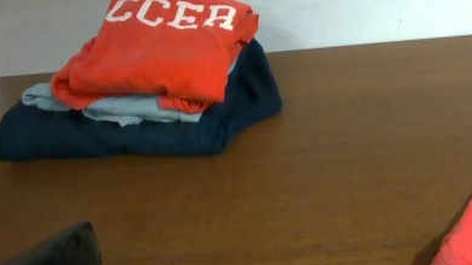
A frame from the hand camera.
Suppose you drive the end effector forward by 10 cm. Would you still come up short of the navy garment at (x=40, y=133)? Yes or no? Yes
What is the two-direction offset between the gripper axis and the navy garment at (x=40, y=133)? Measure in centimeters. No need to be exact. It's 27 cm left and 14 cm down.
